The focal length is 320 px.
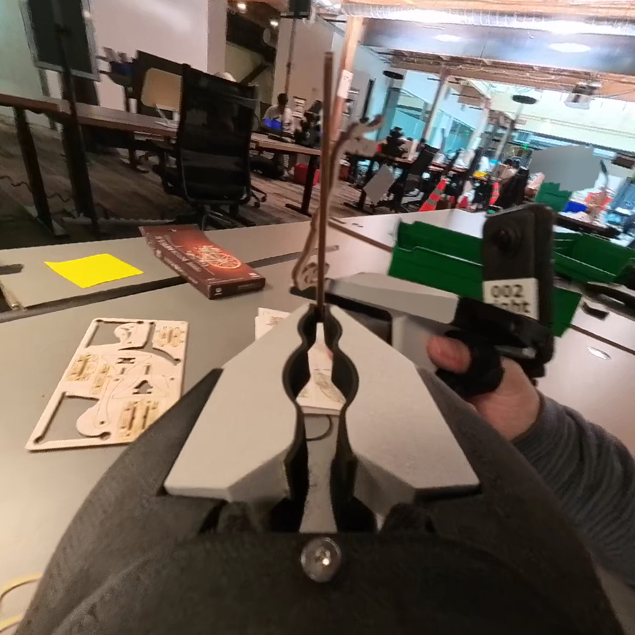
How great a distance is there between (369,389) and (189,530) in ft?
0.170

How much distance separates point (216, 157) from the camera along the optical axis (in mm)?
2061

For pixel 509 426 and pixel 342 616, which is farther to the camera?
pixel 509 426

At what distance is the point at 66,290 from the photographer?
0.385 meters

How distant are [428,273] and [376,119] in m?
0.330

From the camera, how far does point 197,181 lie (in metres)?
2.047

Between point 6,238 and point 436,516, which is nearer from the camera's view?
point 436,516

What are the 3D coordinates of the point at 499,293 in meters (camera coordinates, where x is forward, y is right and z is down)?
(0.236, 0.135, -0.016)

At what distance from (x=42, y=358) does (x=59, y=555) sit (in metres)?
0.304

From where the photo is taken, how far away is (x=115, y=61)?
3458 millimetres

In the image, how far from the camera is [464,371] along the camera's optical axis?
0.178 m

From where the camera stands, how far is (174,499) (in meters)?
0.060

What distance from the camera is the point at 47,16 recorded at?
1466mm

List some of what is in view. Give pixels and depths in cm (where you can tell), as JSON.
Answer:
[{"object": "grey table", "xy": [3, 392], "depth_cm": 24.9}, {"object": "thin wooden parts sheet", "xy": [325, 188], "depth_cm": 11.9}, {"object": "yellow note", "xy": [92, 269], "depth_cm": 43.9}, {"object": "booklet", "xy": [273, 321]}, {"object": "brown box", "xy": [202, 261], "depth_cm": 48.6}]

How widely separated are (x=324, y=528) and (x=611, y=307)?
94.1cm

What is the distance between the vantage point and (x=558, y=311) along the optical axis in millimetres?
472

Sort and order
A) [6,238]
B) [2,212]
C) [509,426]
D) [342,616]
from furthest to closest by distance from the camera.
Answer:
[2,212], [6,238], [509,426], [342,616]

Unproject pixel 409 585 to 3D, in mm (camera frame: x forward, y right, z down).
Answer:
(44, 14, 39)
